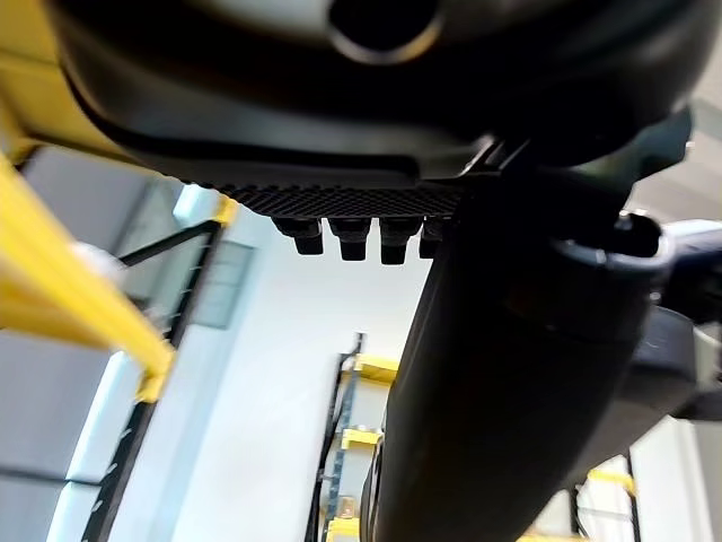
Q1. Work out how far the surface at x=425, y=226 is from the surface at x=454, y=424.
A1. ~2.5 inches

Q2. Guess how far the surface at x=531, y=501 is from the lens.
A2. ~3.3 inches

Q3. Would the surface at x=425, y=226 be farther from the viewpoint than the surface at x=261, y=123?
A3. yes

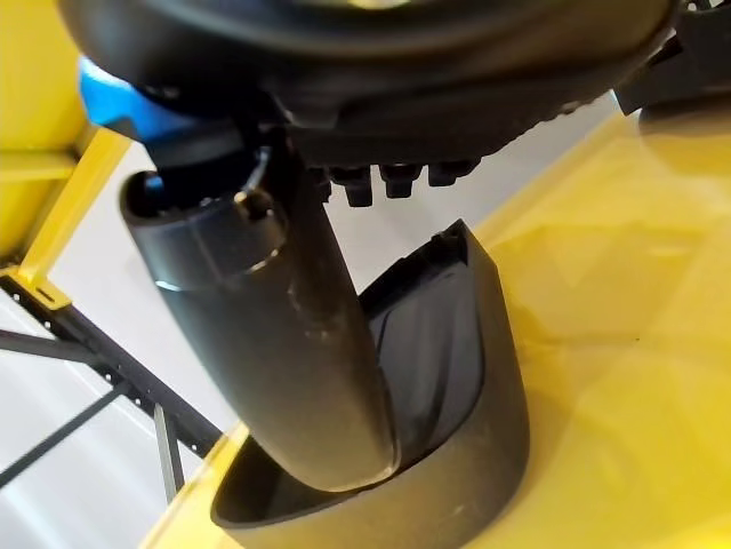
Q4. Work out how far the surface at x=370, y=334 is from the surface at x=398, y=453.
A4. ~1.1 inches

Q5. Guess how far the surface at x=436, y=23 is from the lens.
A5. ~1.8 inches

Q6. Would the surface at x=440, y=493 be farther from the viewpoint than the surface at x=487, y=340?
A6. no

